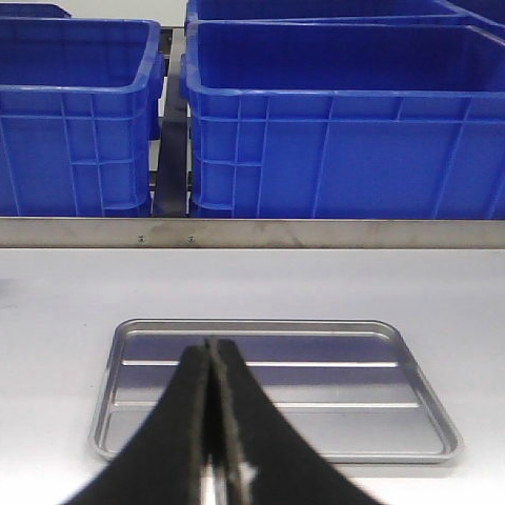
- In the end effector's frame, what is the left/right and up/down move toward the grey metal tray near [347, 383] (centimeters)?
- Right 10.4cm, down 16.5cm.
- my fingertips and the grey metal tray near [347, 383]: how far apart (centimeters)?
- Approx. 30.0cm.
